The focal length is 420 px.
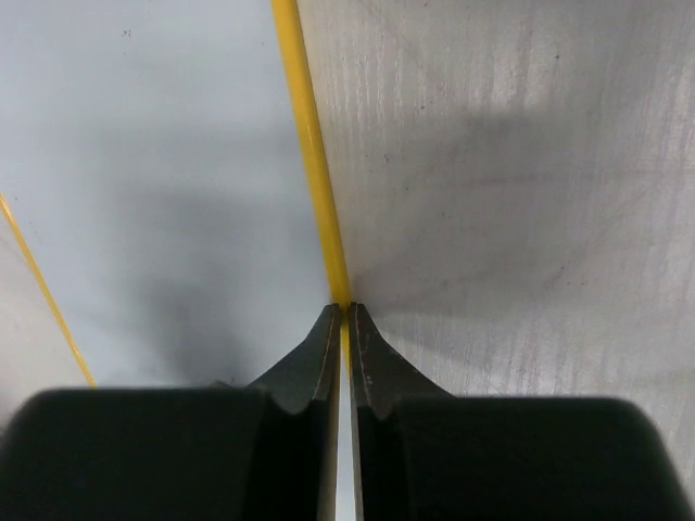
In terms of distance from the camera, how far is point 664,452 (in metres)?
0.031

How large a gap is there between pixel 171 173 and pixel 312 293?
0.075 m

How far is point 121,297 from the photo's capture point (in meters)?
0.225

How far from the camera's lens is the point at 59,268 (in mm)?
244

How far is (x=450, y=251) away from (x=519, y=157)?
0.033 m

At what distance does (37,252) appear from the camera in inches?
9.79

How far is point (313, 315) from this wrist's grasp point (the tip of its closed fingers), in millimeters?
19

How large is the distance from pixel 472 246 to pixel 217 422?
10.4cm

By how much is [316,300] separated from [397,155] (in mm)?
64

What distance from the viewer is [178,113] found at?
0.505 feet

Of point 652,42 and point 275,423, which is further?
point 652,42

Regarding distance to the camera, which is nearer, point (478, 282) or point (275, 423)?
point (275, 423)

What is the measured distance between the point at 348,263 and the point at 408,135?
4.8cm

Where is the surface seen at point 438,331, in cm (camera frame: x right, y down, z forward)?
(3.0, 2.2, 14.1)

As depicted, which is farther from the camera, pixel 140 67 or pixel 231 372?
pixel 231 372

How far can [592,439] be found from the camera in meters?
0.031

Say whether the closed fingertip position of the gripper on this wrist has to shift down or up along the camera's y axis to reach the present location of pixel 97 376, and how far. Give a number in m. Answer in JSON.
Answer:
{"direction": "down", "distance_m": 0.056}

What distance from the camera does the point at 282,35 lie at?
123mm

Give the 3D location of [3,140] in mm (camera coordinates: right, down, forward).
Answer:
(-178, -65, 216)

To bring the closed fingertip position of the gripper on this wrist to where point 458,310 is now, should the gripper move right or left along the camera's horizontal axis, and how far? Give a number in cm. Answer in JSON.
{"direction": "right", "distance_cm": 3.6}

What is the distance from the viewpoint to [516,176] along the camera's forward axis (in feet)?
0.361

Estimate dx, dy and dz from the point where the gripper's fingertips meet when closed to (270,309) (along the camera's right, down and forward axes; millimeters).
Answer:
(-30, 0, 24)

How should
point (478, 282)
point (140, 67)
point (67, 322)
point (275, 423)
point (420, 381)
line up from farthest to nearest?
point (67, 322) > point (140, 67) > point (478, 282) > point (420, 381) > point (275, 423)

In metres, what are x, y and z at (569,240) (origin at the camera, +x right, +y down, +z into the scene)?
(0.058, -0.007, 0.110)

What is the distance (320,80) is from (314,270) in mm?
64

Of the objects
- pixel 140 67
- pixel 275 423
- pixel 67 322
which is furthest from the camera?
pixel 67 322

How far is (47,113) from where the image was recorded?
19.0cm
